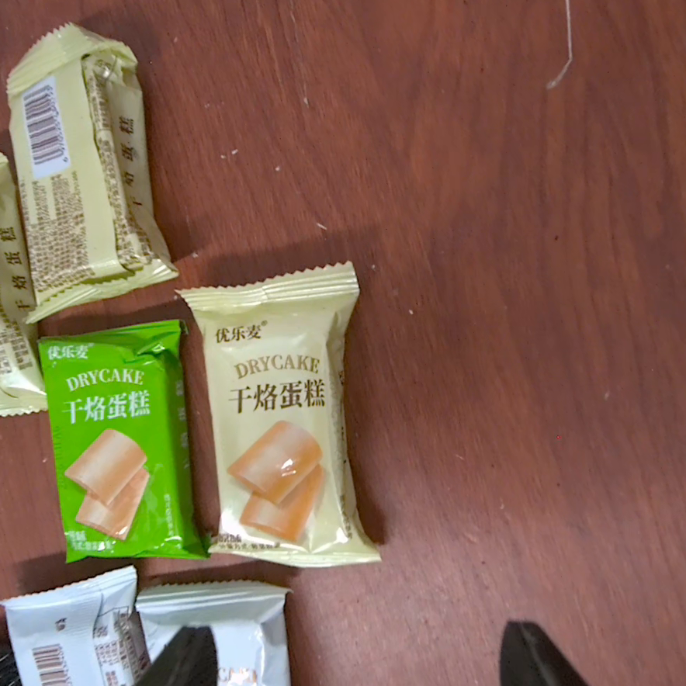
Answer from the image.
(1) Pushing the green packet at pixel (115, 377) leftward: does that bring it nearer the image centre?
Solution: No.
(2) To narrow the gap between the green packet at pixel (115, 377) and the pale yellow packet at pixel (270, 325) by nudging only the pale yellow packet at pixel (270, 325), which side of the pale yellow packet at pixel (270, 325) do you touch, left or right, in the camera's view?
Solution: Right.
